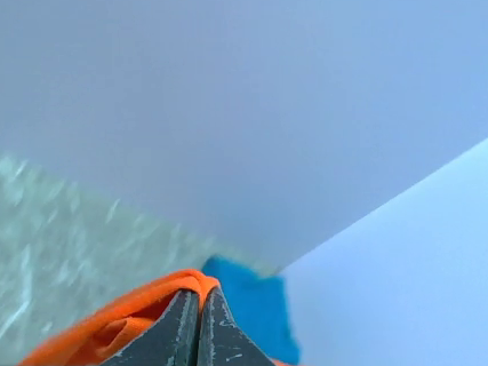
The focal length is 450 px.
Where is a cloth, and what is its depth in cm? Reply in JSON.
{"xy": [255, 299], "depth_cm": 97.5}
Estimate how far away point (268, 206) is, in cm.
96.0
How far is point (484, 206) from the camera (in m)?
0.867
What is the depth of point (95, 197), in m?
0.820
